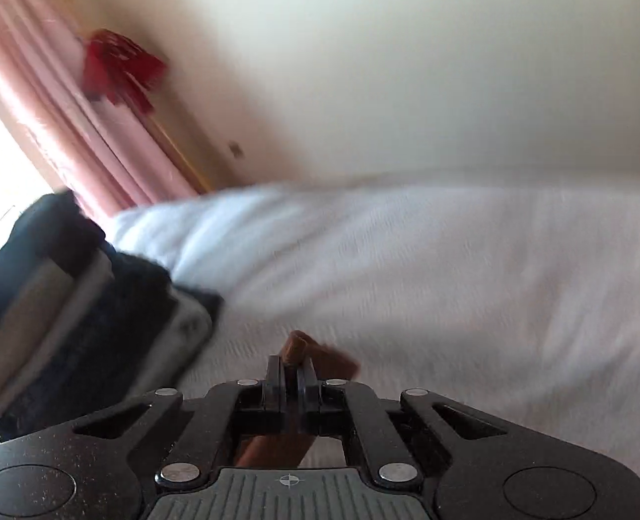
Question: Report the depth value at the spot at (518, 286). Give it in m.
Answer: The depth is 0.191 m.

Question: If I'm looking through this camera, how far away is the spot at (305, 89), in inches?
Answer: Its depth is about 52.8 in.

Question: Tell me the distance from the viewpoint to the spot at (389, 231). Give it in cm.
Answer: About 28.0 cm.

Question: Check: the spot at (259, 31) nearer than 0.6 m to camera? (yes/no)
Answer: no

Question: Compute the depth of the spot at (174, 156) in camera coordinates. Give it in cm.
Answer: 167.4 cm or so.

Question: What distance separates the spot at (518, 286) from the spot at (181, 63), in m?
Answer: About 1.736 m.

